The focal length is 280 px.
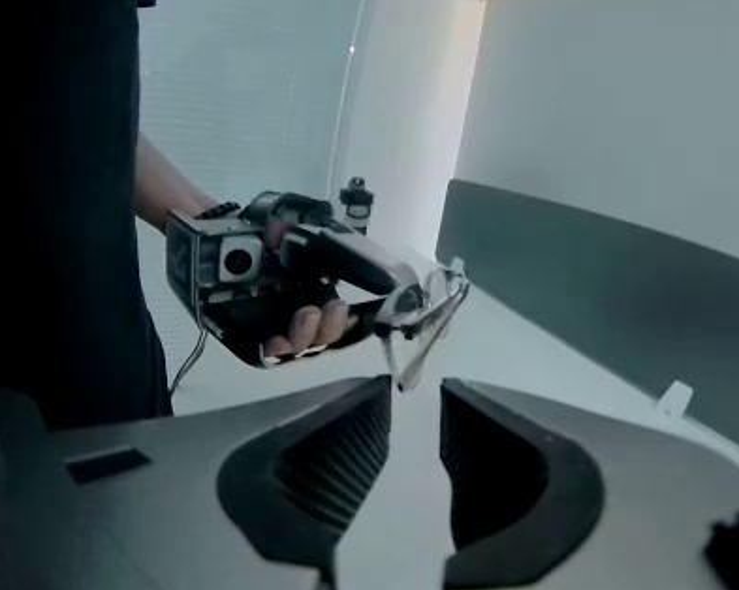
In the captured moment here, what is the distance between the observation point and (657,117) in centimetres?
31.4

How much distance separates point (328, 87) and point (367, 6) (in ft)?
0.979

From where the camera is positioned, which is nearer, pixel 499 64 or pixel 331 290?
pixel 331 290

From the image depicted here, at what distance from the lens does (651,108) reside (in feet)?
1.041

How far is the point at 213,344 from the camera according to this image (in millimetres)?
389

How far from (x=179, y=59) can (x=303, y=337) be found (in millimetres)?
903

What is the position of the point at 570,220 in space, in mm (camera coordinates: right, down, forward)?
(347, -118, 402)

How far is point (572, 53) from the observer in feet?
1.411

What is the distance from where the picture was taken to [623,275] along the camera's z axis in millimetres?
332

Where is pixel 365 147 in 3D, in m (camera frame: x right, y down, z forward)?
(-0.023, -0.463, 0.821)

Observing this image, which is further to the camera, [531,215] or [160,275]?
[160,275]

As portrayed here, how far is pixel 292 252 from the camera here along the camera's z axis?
21.0 centimetres

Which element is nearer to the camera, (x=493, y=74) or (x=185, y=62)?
(x=185, y=62)

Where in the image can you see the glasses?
(427, 307)

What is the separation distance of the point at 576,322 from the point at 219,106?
100.7 centimetres

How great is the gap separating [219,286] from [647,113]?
29.98 inches

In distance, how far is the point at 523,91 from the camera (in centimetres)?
59.2

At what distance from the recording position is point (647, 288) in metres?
0.299
